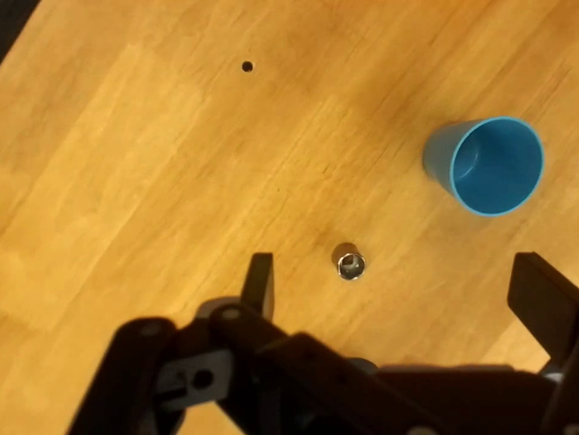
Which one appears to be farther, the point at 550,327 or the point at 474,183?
the point at 474,183

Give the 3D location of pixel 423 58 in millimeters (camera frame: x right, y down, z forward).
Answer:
(118, -139, 381)

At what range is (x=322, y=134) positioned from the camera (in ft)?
1.291

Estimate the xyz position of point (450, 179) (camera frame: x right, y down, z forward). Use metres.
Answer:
(0.120, -0.028, 0.322)

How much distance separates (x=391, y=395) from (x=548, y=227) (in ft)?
1.422

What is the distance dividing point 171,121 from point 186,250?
0.381ft

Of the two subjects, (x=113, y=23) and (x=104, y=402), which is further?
(x=113, y=23)

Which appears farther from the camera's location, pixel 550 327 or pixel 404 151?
pixel 404 151

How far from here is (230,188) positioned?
40.0cm

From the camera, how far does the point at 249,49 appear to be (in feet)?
1.217

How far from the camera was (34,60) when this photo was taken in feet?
1.189

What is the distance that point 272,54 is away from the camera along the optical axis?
0.373m

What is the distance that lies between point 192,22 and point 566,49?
0.329 metres

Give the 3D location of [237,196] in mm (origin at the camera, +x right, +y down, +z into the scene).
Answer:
(-47, -19, 403)

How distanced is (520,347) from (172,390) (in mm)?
467

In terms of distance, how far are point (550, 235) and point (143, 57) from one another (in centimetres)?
41.7

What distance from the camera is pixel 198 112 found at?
0.381m

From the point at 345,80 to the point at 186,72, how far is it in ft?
0.441

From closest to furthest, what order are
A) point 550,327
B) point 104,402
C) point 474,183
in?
point 104,402, point 550,327, point 474,183

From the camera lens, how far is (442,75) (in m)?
0.387

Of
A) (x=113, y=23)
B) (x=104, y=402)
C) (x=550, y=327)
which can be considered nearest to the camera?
(x=104, y=402)

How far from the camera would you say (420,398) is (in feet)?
0.278

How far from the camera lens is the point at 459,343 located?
1.512 feet
